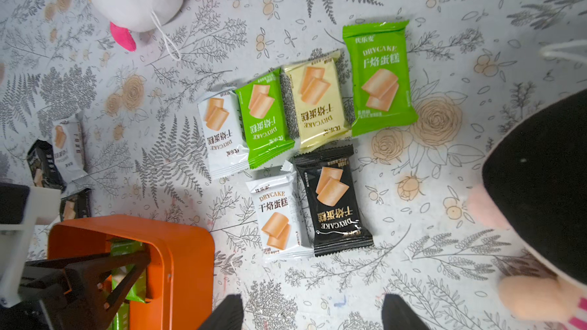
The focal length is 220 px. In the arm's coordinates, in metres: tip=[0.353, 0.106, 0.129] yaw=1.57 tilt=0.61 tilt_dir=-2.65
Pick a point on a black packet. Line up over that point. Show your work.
Black packet: pixel (342, 233)
Going straight down, the gripper lands at: (350, 250)
Gap right in the image ≈ -0.006 m
Gap up in the image ≈ 0.014 m
Image right, in the arm's axes = (cos(yaw), sin(yaw)) = (cos(1.57), sin(1.57)) = (0.001, 1.000)
Image up, in the arm's axes = (-sin(yaw), cos(yaw)) = (-1.000, 0.001)
Move = gap right × image right + gap up × image up = -0.006 × (0.001, 1.000) + 0.014 × (-1.000, 0.001) = (-0.014, -0.006) m
Target = tip + move = (0.353, 0.106) + (-0.014, -0.006) = (0.339, 0.100) m
Length of the move = √((-0.014)² + (-0.006)²) = 0.015 m
Lined up already (within 0.02 m)? 0.015 < 0.02, so yes
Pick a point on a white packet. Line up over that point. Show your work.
White packet: pixel (217, 104)
Going straight down, the gripper lands at: (350, 250)
Gap right in the image ≈ -0.135 m
Gap up in the image ≈ 0.131 m
Image right, in the arm's axes = (cos(yaw), sin(yaw)) = (cos(1.57), sin(1.57)) = (0.001, 1.000)
Image up, in the arm's axes = (-sin(yaw), cos(yaw)) = (-1.000, 0.001)
Move = gap right × image right + gap up × image up = -0.135 × (0.001, 1.000) + 0.131 × (-1.000, 0.001) = (-0.131, -0.135) m
Target = tip + move = (0.353, 0.106) + (-0.131, -0.135) = (0.222, -0.029) m
Length of the move = √((-0.131)² + (-0.135)²) = 0.188 m
Lined up already (within 0.02 m)? 0.188 ≥ 0.02, so no
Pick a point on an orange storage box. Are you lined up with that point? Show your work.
Orange storage box: pixel (165, 320)
Going straight down, the gripper lands at: (350, 250)
Gap right in the image ≈ -0.160 m
Gap up in the image ≈ -0.063 m
Image right, in the arm's axes = (cos(yaw), sin(yaw)) = (cos(1.57), sin(1.57)) = (0.001, 1.000)
Image up, in the arm's axes = (-sin(yaw), cos(yaw)) = (-1.000, 0.001)
Move = gap right × image right + gap up × image up = -0.160 × (0.001, 1.000) + (-0.063) × (-1.000, 0.001) = (0.063, -0.160) m
Target = tip + move = (0.353, 0.106) + (0.063, -0.160) = (0.416, -0.054) m
Length of the move = √(0.063² + (-0.160)²) = 0.172 m
Lined up (within 0.02 m)? 0.172 ≥ 0.02, so no
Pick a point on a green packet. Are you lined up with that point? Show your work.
Green packet: pixel (375, 41)
Going straight down, the gripper lands at: (350, 250)
Gap right in the image ≈ 0.023 m
Gap up in the image ≈ 0.161 m
Image right, in the arm's axes = (cos(yaw), sin(yaw)) = (cos(1.57), sin(1.57)) = (0.001, 1.000)
Image up, in the arm's axes = (-sin(yaw), cos(yaw)) = (-1.000, 0.001)
Move = gap right × image right + gap up × image up = 0.023 × (0.001, 1.000) + 0.161 × (-1.000, 0.001) = (-0.161, 0.023) m
Target = tip + move = (0.353, 0.106) + (-0.161, 0.023) = (0.192, 0.129) m
Length of the move = √((-0.161)² + 0.023²) = 0.163 m
Lined up (within 0.02 m)? 0.163 ≥ 0.02, so no
